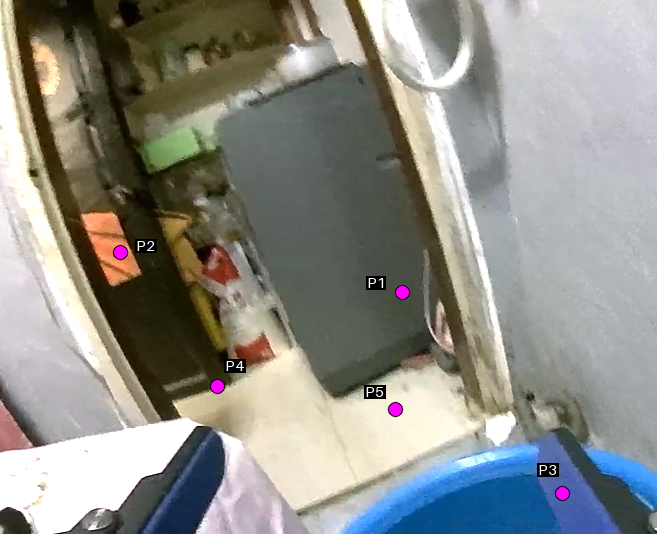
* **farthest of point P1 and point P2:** point P2
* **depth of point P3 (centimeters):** 7.9
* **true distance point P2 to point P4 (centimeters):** 63.4
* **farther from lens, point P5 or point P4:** point P4
